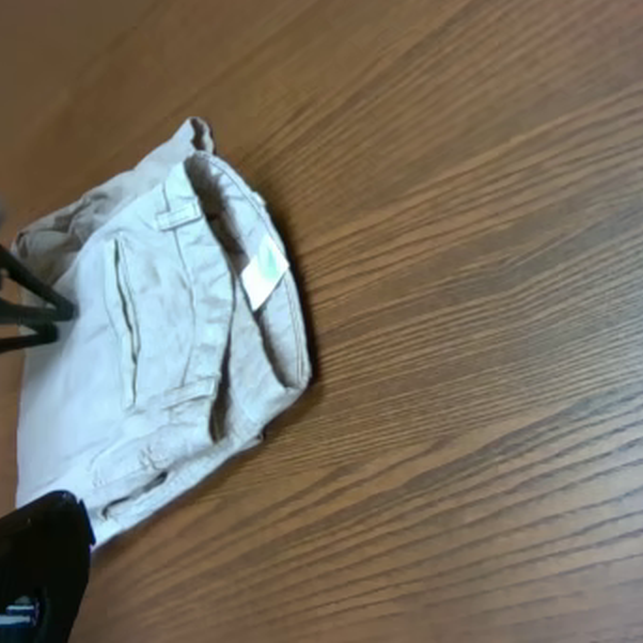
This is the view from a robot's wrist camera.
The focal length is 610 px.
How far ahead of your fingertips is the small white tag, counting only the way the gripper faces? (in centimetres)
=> 34.2cm
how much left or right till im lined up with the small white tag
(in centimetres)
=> left by 7.8cm
